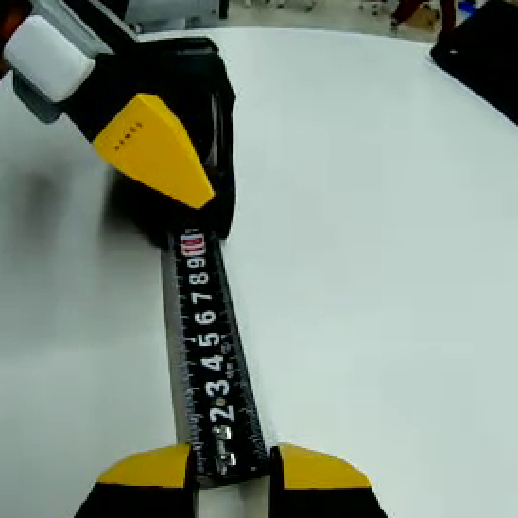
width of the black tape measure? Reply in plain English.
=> In reality, the black tape measure is 0.025 meters wide.
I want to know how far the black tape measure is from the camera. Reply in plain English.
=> The z-distance from the camera to the black tape measure is 0.128 meters.
